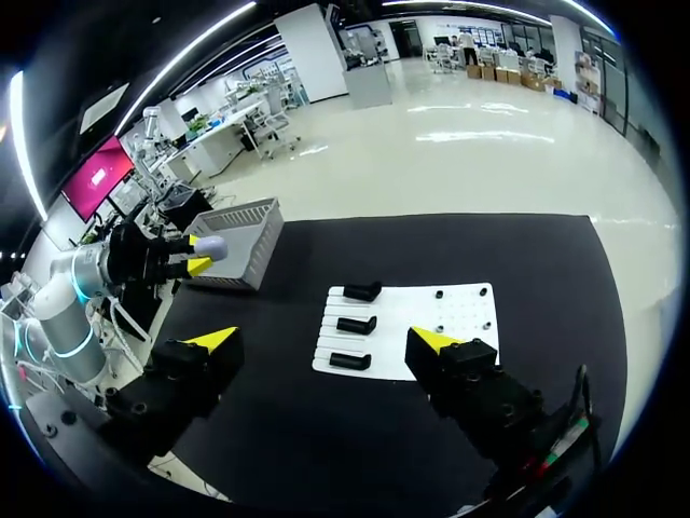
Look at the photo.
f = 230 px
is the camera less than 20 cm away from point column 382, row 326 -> No.
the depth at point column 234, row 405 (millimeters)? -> 323 mm.
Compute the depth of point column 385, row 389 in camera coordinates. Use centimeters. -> 28.7 cm.
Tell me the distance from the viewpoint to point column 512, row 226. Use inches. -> 14.7 in.
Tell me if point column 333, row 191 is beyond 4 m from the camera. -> No.
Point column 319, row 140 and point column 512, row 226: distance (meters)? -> 2.887 m.
